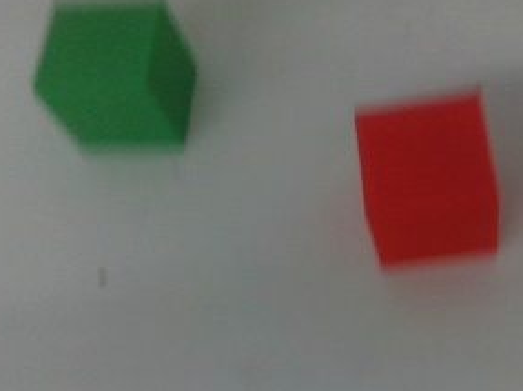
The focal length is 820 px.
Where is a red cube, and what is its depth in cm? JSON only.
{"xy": [427, 180], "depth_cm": 29.8}
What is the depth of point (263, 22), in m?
0.410
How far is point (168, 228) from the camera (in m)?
0.369
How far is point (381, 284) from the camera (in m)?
0.343
